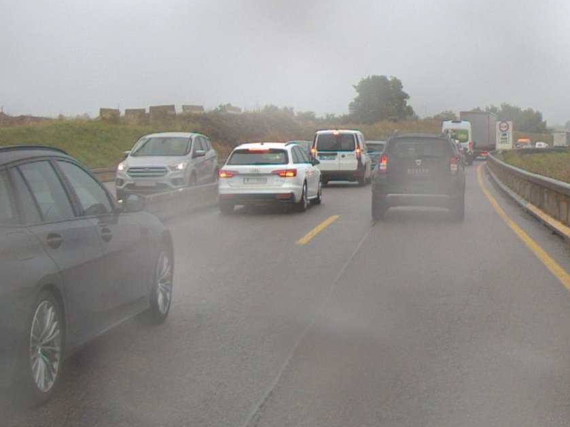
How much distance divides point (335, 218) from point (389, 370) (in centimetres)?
1382

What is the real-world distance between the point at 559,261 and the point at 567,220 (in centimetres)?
281

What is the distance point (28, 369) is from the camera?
5677 millimetres

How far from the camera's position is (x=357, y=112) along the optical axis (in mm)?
20338

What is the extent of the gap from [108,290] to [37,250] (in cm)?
132

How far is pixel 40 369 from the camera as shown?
5365 mm

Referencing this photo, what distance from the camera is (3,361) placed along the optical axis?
5.46 m

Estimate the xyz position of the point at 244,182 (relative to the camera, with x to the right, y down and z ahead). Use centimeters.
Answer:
(-78, -61, 2223)

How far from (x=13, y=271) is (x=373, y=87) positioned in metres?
15.4

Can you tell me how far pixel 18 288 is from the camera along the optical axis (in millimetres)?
6015

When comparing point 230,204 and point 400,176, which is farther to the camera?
point 230,204

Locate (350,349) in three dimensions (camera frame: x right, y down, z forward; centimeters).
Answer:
(48, 93, 797)

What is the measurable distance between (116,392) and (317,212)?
1625cm

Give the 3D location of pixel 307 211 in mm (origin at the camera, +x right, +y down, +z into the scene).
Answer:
(455, -38, 22262)

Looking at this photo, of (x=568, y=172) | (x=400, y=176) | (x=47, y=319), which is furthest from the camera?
(x=400, y=176)

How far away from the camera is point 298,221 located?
2035 cm

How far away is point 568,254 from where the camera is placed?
45.8 ft

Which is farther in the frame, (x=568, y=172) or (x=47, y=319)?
(x=568, y=172)

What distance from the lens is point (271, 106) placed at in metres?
22.2

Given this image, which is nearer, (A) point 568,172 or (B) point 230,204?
(A) point 568,172

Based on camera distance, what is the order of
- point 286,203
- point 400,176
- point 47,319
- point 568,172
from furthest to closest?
1. point 286,203
2. point 400,176
3. point 568,172
4. point 47,319

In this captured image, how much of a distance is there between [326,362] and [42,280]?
9.01 feet

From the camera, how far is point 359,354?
26.0 feet
